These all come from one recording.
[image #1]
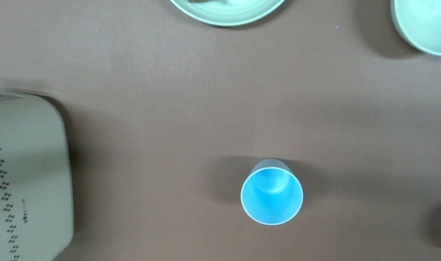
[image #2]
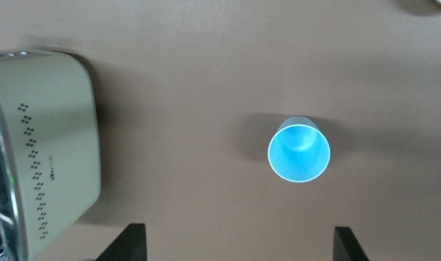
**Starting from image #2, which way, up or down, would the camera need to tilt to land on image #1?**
up

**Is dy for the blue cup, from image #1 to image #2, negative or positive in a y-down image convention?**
negative

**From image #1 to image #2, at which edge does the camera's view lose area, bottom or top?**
top

